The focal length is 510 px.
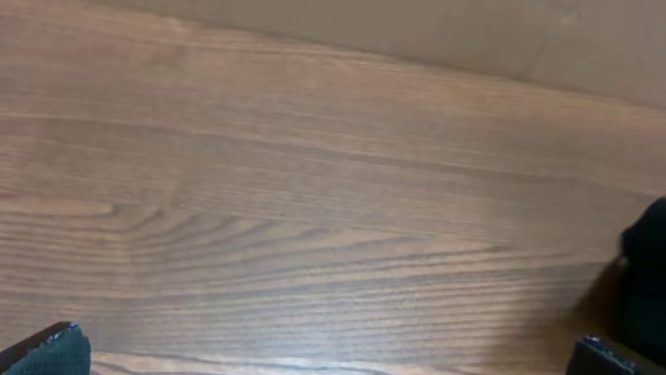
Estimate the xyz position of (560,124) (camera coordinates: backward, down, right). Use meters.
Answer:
(-0.641, -0.080, 0.287)

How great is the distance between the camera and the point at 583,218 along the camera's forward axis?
1.829 ft

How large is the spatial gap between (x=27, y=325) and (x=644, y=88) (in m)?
0.765

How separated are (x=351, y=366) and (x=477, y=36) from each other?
41.8 cm

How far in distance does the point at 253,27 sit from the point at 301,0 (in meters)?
0.067

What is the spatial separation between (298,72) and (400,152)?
147mm

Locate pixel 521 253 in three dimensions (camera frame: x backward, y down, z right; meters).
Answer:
(-0.508, 0.065, 0.187)

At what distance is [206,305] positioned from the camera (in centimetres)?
39.8

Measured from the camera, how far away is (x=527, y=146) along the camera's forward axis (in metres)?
0.602

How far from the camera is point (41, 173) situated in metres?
0.424

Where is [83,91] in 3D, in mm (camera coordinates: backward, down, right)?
(-481, -91, -238)

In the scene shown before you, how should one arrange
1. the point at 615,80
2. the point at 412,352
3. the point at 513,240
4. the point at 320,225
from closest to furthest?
1. the point at 412,352
2. the point at 320,225
3. the point at 513,240
4. the point at 615,80

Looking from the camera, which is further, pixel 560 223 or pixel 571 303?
pixel 560 223

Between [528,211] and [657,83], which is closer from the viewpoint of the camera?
[528,211]

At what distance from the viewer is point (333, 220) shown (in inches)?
18.61

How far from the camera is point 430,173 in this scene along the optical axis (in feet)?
1.762

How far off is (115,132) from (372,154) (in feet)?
0.820

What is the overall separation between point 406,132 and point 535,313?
224 millimetres

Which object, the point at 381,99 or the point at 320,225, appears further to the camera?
the point at 381,99

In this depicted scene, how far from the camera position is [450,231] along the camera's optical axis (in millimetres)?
501

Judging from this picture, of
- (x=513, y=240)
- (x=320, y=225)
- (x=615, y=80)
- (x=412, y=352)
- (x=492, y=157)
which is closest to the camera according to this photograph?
(x=412, y=352)

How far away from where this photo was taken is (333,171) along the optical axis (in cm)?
50.5

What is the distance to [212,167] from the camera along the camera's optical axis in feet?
1.545
